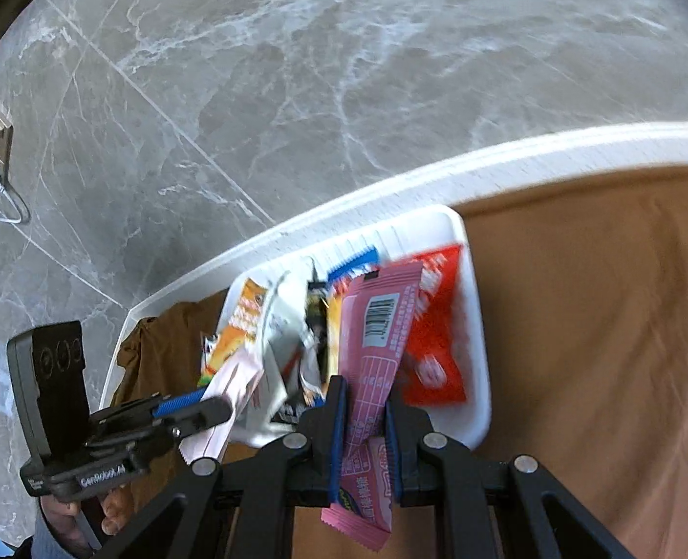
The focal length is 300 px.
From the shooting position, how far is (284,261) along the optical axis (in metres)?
0.326

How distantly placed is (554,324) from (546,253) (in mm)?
60

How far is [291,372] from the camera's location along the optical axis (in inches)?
8.98

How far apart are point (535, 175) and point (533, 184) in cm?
1.0

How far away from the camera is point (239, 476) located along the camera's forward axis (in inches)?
2.57

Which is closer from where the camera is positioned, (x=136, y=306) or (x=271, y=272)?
(x=271, y=272)

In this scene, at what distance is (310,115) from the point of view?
21.0 cm

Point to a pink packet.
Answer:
(371, 340)

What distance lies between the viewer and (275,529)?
0.044 m

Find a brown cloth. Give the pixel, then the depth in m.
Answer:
[605,335], 0.140 m

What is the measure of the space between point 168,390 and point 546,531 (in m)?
0.447

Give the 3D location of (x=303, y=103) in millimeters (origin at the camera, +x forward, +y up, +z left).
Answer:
(201, 135, 32)

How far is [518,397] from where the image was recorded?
0.512ft

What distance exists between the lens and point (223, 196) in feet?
0.926

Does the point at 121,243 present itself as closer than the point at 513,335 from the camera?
No

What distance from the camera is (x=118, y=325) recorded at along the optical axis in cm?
48.6

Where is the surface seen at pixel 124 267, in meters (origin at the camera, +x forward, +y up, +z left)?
(0.395, 0.029, 0.355)

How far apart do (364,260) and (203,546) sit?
217 millimetres

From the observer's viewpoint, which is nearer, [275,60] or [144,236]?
[275,60]
